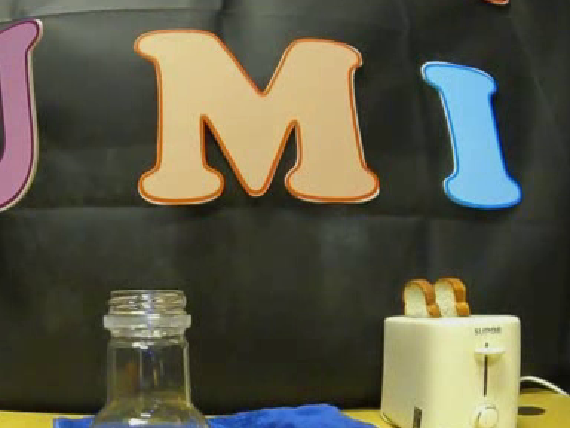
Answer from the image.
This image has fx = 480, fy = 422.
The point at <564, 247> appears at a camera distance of 72.2 cm.
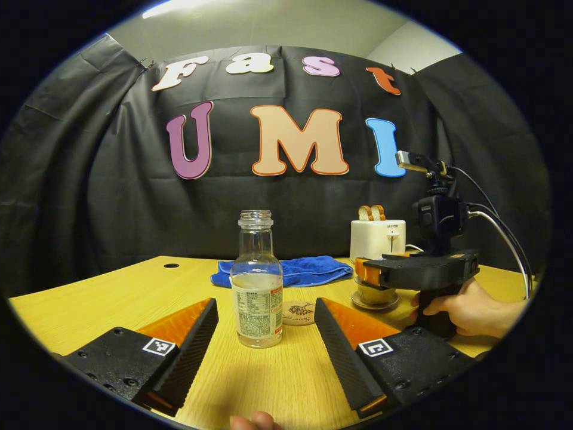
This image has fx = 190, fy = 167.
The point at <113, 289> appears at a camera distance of 26.9 cm.
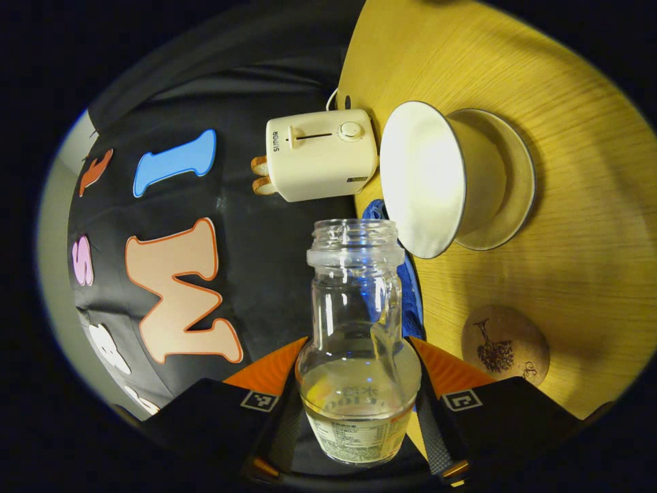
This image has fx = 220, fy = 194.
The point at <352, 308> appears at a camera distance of 8.2 cm.
